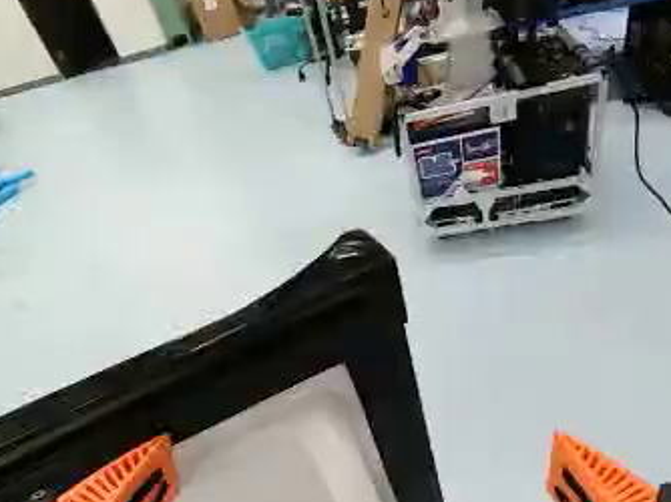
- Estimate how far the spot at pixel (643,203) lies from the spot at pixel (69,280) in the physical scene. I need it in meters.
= 2.27
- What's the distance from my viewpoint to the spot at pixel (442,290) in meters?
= 1.44
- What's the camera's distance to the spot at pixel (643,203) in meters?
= 1.54
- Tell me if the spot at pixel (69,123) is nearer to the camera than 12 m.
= yes
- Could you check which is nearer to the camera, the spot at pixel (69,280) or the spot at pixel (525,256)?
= spot at pixel (525,256)
